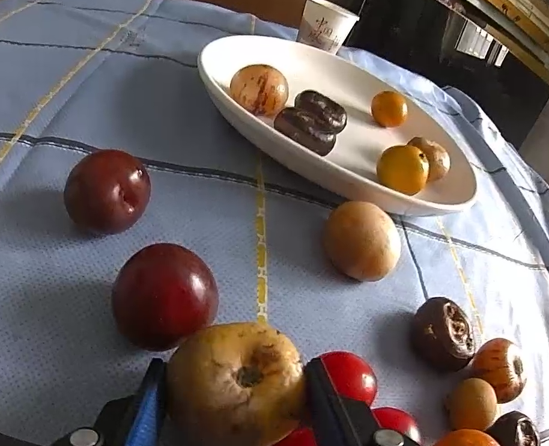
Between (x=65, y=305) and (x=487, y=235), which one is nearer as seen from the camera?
(x=65, y=305)

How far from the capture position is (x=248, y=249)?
18.7 centimetres

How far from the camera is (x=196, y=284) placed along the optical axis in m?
0.124

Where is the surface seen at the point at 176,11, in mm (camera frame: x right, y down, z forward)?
(-129, -307, 454)

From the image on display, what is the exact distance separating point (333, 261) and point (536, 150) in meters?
1.748

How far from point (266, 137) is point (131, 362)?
0.466ft

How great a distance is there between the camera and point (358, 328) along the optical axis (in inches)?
6.96

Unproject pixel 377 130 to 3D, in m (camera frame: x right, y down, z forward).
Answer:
(0.102, -0.093, 0.349)

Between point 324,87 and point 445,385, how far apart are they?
0.309m

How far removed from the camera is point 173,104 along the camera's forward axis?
26.3 centimetres

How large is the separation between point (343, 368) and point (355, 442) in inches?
2.16

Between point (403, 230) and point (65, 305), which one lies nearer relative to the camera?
point (65, 305)

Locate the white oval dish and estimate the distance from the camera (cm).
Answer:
(451, 195), 27.8 cm

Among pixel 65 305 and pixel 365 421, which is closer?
pixel 365 421

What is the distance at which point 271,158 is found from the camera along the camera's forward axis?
0.823ft

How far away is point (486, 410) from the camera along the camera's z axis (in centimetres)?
14.5

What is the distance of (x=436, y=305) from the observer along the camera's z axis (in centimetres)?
18.2

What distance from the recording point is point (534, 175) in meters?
0.513
